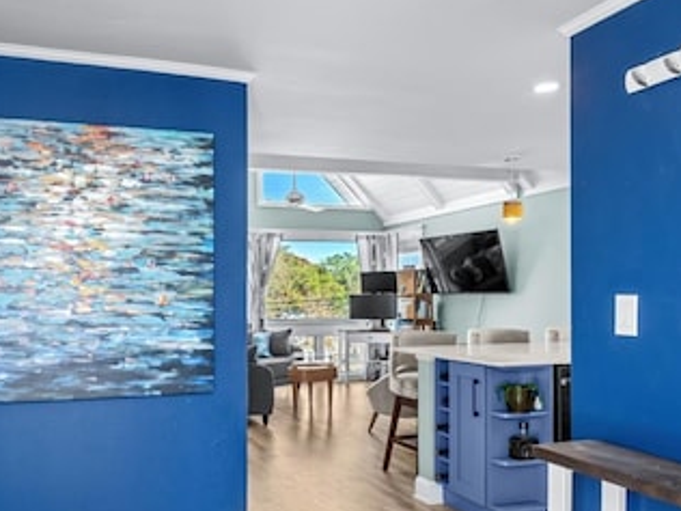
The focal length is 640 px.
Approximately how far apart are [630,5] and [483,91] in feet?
3.69

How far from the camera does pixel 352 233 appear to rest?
399 inches

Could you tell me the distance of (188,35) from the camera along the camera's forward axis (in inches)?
94.4

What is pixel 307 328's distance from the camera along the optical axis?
9724 mm

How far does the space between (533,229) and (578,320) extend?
5318 millimetres

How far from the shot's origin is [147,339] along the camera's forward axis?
8.21 ft

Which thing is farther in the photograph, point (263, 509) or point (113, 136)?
point (263, 509)

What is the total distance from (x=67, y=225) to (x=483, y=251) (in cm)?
626

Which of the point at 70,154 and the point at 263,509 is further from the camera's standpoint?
the point at 263,509

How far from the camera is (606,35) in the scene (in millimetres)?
2435

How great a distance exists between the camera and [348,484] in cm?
443

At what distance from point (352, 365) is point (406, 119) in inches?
252

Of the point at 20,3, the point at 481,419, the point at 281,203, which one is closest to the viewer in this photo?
the point at 20,3

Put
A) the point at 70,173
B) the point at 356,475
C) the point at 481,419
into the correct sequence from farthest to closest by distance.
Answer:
the point at 356,475 > the point at 481,419 > the point at 70,173

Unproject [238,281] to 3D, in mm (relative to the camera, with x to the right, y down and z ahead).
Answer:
(-452, 113, 2729)

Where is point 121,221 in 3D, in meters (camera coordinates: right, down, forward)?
(-0.89, -0.14, 2.49)

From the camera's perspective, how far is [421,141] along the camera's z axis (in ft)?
14.9

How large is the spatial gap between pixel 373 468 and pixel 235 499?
93.3 inches

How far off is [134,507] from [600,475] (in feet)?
5.49

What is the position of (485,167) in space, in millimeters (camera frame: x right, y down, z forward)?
(1174, -732, 5807)

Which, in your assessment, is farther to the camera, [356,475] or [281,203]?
[281,203]

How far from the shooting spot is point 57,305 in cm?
235

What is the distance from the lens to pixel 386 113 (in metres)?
3.78
